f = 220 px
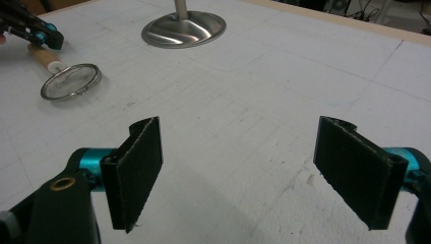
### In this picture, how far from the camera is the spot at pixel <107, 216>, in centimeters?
16.2

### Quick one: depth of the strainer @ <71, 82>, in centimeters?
29.1

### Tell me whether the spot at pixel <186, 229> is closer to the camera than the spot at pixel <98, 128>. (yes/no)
Yes

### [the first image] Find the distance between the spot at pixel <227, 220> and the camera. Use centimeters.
15.5

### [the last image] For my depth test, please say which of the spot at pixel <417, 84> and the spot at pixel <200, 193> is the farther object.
spot at pixel <417, 84>

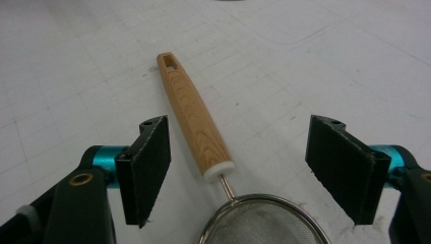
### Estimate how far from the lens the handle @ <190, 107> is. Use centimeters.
15.0

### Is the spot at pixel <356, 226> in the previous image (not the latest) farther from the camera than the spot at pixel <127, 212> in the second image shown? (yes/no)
Yes

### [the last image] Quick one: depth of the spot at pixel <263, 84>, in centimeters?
19.1

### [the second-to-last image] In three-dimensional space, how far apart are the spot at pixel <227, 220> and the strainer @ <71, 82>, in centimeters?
26.9

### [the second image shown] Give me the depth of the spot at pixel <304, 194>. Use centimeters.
13.9

